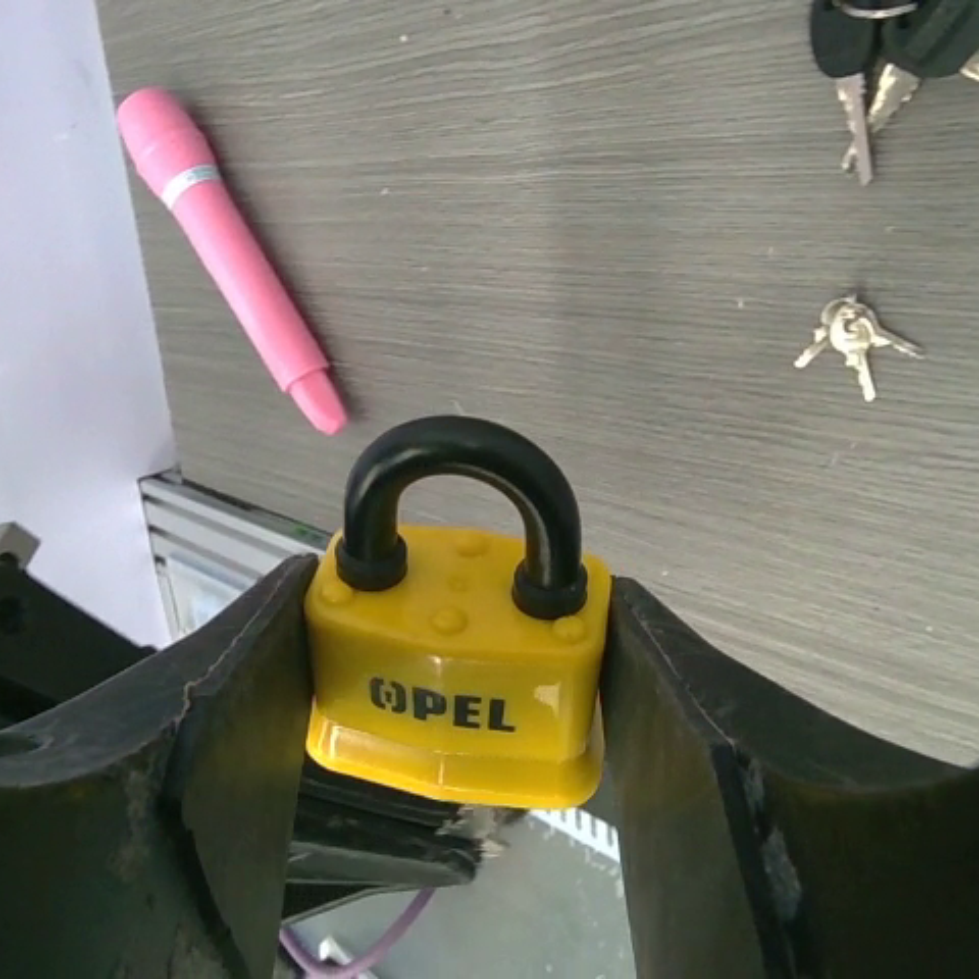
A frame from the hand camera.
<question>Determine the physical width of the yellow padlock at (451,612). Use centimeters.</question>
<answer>For the yellow padlock at (451,612), the width is 4.3 cm.</answer>
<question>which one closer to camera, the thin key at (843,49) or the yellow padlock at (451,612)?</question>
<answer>For the thin key at (843,49) versus the yellow padlock at (451,612), closer to the camera is the yellow padlock.</answer>
